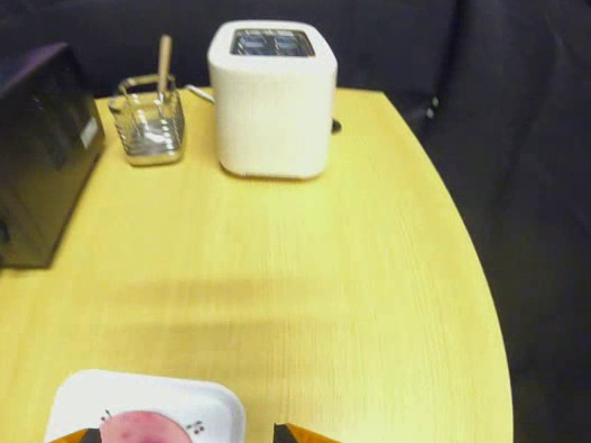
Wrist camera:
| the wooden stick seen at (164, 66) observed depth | 44.7 centimetres |
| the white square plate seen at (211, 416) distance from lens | 23.5 centimetres |
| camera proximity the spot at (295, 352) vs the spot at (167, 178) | The spot at (295, 352) |
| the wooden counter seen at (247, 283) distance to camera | 32.6 centimetres |
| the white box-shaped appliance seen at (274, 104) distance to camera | 34.6 centimetres |
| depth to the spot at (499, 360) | 28.8 centimetres |
